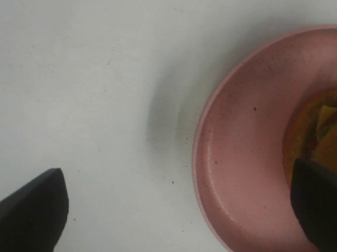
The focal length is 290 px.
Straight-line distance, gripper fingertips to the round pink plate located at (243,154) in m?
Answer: 0.147
